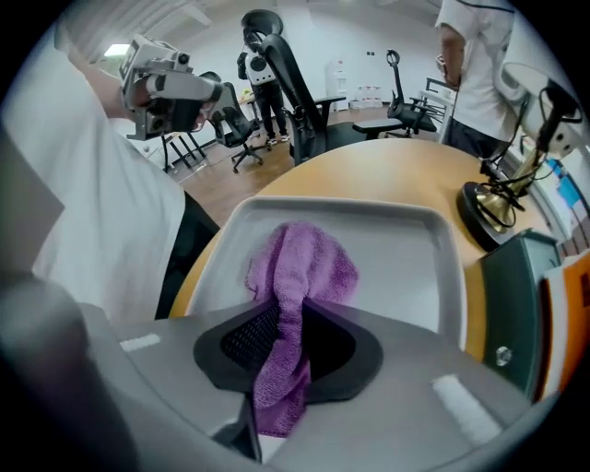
Q1. what is distance of the surface at (336,107) to the camera
[inches]
A1. 95.9 in

Q2. How far from the camera would you say the surface at (266,147) is in inches?
A2. 73.7 in

Q3. How do the surface at (278,128) and the surface at (174,216) compare, which is closer to the camera?
A3. the surface at (174,216)

Q4. Tell me the distance from the viewpoint to the tray at (406,258). [inches]
A4. 4.6 in

Q5. How far back from the lens is the surface at (269,135) in inches?
A5. 76.3 in

Q6. From the camera, how far is the surface at (327,178) in inches?
A6. 8.7 in

